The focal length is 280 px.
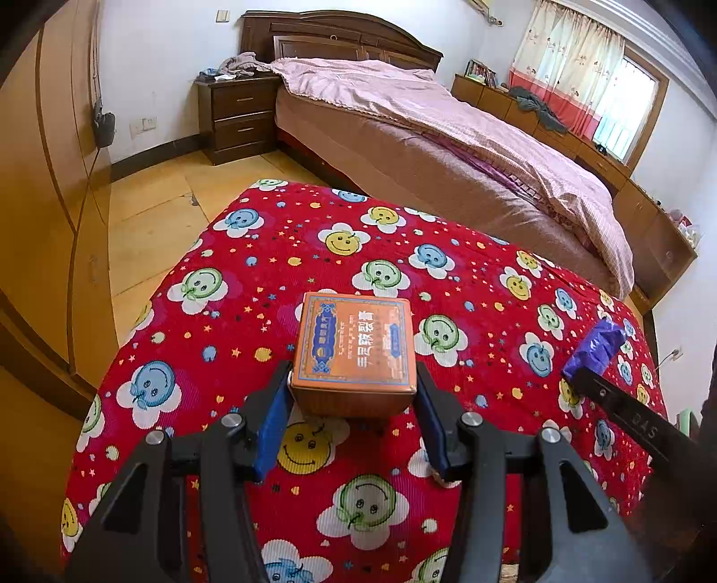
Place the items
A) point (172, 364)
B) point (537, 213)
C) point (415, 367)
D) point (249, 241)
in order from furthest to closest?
point (537, 213) → point (249, 241) → point (172, 364) → point (415, 367)

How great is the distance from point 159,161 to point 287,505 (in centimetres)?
194.8

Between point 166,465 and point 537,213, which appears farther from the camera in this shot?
point 537,213

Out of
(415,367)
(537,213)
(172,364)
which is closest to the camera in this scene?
(415,367)

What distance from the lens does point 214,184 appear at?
118.4 centimetres

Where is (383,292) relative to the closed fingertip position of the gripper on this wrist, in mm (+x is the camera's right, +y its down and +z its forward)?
(19, -38, 53)

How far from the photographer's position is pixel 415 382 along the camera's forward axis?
9.5 centimetres

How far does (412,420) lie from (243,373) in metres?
0.09

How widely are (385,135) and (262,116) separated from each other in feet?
2.79

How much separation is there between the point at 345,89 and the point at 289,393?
1400 millimetres

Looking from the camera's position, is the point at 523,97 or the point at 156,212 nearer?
the point at 156,212

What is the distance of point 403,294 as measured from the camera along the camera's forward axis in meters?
0.19

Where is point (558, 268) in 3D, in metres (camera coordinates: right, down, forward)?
(0.238, -0.033, 0.257)

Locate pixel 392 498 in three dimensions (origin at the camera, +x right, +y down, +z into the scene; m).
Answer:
(0.017, 0.093, 0.102)

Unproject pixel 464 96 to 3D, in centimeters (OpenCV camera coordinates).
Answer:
(128.9, -235.5, 242.6)

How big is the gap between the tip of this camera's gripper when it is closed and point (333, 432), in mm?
33

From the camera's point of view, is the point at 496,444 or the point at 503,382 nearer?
the point at 496,444

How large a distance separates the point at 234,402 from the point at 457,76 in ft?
12.21

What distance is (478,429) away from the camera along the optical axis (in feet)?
0.22

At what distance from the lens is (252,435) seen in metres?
0.07

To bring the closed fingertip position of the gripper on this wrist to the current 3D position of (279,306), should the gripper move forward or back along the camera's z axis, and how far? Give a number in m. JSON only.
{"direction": "forward", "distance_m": 0.030}

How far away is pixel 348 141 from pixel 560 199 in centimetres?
84.2

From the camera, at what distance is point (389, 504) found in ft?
0.33

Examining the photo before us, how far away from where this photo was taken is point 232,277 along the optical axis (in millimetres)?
167

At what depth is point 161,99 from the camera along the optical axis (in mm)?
981

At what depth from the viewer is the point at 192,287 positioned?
0.509 feet

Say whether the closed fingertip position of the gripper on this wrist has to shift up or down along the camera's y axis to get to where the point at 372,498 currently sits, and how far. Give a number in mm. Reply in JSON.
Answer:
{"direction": "down", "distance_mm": 57}
